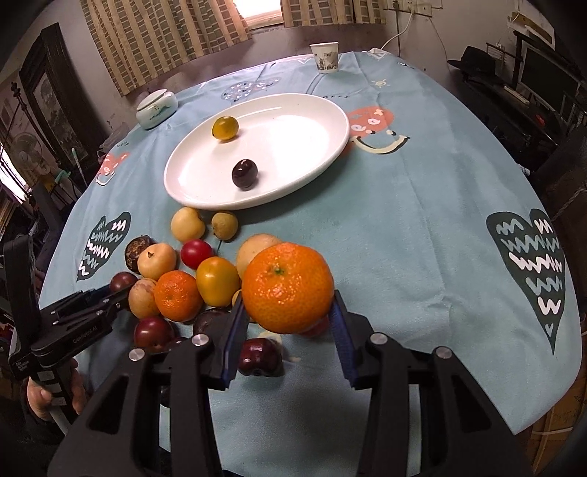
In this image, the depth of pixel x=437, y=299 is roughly 14.2 cm.
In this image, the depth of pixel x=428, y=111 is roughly 26.5 cm.
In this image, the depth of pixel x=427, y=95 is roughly 28.7 cm.
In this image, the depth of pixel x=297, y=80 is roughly 44.0 cm.
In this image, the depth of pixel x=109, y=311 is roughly 14.5 cm.
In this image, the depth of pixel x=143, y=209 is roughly 29.1 cm.
